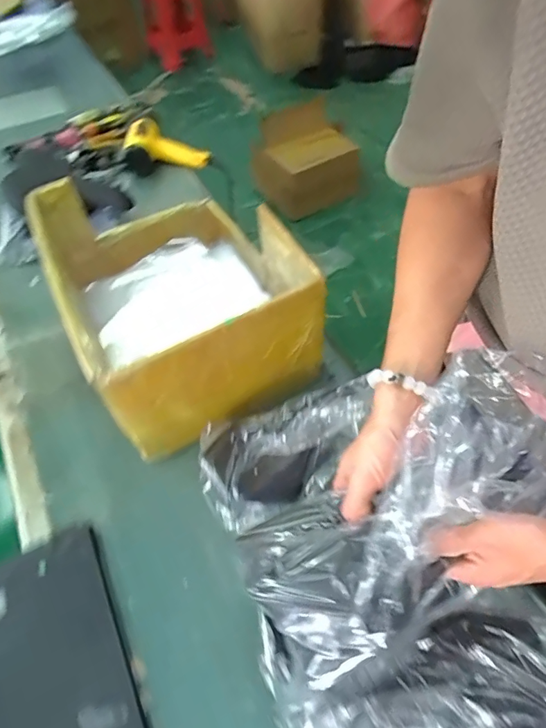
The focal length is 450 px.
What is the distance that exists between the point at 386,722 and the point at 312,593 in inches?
7.64

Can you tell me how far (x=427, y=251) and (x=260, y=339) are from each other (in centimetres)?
22.4

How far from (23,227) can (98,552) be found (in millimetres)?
720

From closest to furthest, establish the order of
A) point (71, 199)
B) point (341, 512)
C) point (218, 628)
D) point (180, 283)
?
point (341, 512), point (218, 628), point (71, 199), point (180, 283)

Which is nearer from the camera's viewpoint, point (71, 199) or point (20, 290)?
point (71, 199)

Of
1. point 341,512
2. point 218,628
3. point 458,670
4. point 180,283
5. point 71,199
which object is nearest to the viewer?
point 341,512

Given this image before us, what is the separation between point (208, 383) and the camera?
1.861 feet

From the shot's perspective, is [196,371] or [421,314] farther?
[196,371]

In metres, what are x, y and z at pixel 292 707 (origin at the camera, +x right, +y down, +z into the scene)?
(0.019, 0.326, 0.430)

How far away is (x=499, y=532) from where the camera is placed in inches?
14.15

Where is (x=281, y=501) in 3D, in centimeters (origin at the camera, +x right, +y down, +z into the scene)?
(1.1, 16.8, 55.4)

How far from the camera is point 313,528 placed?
1.274 feet

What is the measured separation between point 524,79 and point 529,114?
0.018 m

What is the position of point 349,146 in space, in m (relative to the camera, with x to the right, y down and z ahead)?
(0.372, -1.056, 2.199)

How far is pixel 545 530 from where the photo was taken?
0.357 meters

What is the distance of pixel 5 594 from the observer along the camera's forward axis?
52.7cm

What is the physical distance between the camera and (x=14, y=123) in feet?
4.294

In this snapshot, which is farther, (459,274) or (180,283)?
(180,283)

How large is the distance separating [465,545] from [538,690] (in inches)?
7.46

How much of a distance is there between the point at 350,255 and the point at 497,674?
1.784 meters

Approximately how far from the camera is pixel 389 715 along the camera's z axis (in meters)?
0.409

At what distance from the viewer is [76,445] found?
68.0 centimetres

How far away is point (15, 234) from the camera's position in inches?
37.12
